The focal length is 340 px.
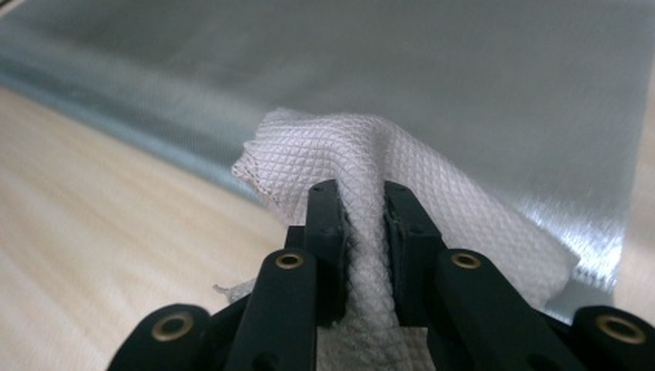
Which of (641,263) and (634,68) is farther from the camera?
(634,68)

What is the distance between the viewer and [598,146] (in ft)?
0.446

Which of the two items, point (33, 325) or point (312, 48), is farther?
point (312, 48)

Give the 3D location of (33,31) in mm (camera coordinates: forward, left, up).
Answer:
(250, 220, 115)

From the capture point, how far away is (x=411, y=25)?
191 millimetres

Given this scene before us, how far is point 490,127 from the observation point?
148 millimetres

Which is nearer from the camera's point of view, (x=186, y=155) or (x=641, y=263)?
(x=641, y=263)

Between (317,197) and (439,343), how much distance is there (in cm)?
4.5

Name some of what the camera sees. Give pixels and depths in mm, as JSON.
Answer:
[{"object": "white cloth", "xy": [363, 164], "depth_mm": 100}]

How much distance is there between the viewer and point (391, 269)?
0.080 metres

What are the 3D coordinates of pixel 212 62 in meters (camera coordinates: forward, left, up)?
(0.199, 0.068, 0.073)

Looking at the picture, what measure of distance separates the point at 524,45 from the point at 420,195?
118 millimetres

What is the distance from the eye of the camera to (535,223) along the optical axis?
11.4 cm

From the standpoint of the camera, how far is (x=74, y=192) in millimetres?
163

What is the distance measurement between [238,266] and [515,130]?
0.130m

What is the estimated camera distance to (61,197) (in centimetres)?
16.3

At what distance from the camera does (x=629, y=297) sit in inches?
4.20

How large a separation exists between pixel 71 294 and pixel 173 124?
9.0 centimetres
